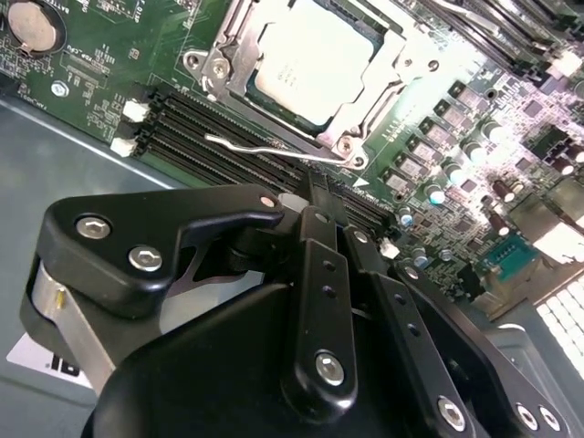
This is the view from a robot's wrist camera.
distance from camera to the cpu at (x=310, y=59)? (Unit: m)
0.156
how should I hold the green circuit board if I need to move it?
by its edges, with anti-static protection
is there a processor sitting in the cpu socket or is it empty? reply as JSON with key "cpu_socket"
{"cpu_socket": "occupied"}
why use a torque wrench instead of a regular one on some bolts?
It lets you tighten the bolt to a set torque so it's neither too loose nor overtightened.
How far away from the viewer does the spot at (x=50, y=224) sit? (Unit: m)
0.069
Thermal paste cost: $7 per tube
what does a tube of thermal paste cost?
$7 per tube
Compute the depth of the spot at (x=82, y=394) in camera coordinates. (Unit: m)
0.105
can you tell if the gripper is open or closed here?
can't tell, fingertips aren't clear
